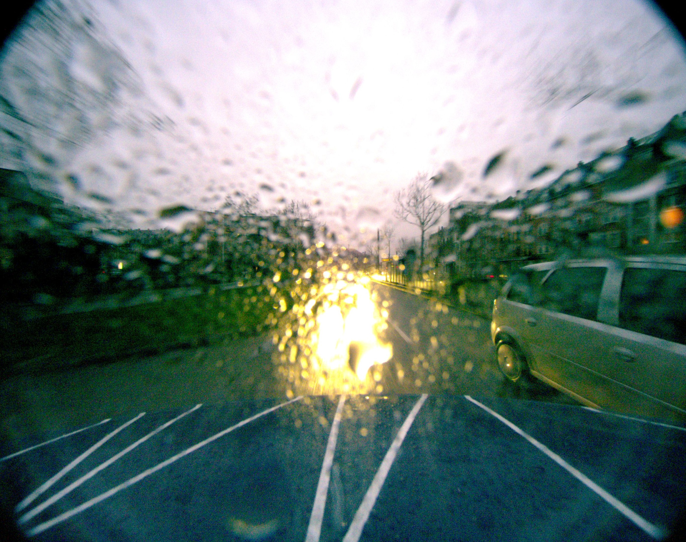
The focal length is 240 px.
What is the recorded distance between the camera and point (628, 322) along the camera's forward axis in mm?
1841

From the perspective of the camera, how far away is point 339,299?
467 inches

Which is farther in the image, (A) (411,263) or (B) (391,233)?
(B) (391,233)

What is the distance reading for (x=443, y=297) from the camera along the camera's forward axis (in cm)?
1207

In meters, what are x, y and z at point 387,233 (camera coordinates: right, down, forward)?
(5.82, -5.44, 32.38)

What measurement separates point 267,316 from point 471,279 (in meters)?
30.6

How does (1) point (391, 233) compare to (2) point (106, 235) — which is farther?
(1) point (391, 233)

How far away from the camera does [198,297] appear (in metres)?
12.4

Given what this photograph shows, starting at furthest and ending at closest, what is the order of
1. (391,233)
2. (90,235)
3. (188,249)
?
(391,233) → (188,249) → (90,235)

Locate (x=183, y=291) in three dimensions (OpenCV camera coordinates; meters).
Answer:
(-10.54, 1.16, 15.83)

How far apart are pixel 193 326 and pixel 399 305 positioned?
8.41 metres

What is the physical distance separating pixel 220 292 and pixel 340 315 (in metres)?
8.00

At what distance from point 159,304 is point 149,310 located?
4.45 ft

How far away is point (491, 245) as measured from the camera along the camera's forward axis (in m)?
61.7

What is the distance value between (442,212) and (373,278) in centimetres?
2799

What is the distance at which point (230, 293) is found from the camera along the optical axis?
547 inches

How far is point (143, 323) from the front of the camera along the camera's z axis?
21.5 ft

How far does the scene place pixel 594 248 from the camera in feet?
119

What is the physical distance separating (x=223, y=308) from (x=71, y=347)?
197 inches

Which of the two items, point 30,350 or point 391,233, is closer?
point 30,350

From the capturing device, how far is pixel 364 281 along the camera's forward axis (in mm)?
24530

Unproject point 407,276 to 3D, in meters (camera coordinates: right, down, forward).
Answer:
(5.62, 0.29, 21.53)

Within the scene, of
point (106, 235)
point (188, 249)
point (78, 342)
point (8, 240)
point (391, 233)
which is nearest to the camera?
point (78, 342)
